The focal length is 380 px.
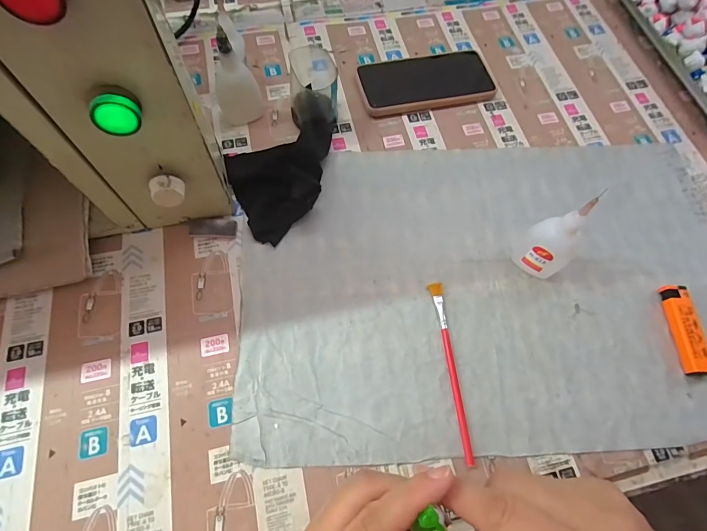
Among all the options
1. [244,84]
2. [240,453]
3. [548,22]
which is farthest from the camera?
[548,22]

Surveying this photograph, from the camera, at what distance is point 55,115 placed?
241mm

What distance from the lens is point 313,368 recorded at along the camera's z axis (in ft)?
1.047

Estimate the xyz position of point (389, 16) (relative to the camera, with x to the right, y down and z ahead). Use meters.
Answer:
(0.049, -0.338, 0.510)

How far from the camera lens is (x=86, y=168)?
283mm

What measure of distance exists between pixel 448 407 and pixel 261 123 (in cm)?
35.4

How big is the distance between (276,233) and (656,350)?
36.5 centimetres

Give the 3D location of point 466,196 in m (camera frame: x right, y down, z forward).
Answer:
(0.121, -0.074, 0.400)

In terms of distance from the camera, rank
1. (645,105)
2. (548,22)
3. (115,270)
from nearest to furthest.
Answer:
(115,270) → (645,105) → (548,22)

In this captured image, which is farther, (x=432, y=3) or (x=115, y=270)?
(x=432, y=3)

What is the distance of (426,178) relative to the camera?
40.6 centimetres

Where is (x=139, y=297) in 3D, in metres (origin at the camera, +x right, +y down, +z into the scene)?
(-0.193, 0.029, 0.338)

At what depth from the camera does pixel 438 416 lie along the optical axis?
1.012 ft

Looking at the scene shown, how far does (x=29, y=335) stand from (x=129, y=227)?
121mm

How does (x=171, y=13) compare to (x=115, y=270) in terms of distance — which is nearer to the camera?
(x=115, y=270)

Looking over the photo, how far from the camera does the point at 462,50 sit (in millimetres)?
488

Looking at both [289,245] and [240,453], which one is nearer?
[240,453]

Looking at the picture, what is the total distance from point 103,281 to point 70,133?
14.0 centimetres

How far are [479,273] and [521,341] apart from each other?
0.071 m

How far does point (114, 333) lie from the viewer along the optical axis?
1.064 feet

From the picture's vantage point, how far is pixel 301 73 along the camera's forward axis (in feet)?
1.500

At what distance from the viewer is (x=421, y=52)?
0.486 meters

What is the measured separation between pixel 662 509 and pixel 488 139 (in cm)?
105.9
